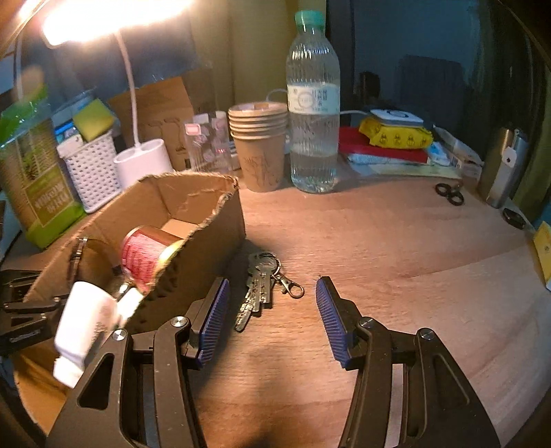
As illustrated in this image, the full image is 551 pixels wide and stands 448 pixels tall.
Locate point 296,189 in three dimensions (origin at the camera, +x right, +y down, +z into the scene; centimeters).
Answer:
(3.4, -5.0, 28.8)

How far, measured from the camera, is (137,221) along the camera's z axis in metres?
0.202

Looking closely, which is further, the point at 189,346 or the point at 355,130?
the point at 355,130

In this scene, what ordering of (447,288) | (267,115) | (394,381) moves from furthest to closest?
(267,115)
(447,288)
(394,381)

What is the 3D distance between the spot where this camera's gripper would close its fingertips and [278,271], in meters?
0.053

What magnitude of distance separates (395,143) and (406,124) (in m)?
0.043

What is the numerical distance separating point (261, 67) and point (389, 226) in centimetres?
34.3

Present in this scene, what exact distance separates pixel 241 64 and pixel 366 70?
30.5cm

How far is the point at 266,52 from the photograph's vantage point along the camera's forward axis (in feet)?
0.958

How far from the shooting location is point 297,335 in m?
0.142

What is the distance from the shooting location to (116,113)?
254 millimetres

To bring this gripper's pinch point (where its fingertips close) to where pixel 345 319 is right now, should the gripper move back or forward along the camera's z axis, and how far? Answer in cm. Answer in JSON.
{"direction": "back", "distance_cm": 5.1}

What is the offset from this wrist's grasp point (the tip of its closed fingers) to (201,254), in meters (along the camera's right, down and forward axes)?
(-0.049, -0.017, 0.009)

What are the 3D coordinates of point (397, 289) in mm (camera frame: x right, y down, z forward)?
(113, 57, 161)

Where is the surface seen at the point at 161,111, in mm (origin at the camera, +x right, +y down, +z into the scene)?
(-174, -181, 268)

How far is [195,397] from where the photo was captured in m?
0.105

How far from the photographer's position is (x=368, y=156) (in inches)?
12.84

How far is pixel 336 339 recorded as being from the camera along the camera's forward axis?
0.076 m

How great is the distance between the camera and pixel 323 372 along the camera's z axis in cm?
11.9

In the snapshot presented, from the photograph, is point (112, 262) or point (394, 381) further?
point (112, 262)

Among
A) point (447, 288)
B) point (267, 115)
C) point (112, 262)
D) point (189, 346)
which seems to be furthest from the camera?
point (267, 115)

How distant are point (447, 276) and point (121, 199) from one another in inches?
13.72

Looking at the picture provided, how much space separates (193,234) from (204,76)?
0.329m

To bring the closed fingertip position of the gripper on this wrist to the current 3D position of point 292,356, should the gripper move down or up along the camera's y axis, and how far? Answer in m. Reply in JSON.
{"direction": "down", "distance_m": 0.056}

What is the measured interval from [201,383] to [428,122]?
2.347 ft

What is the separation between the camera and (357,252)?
19.8 cm
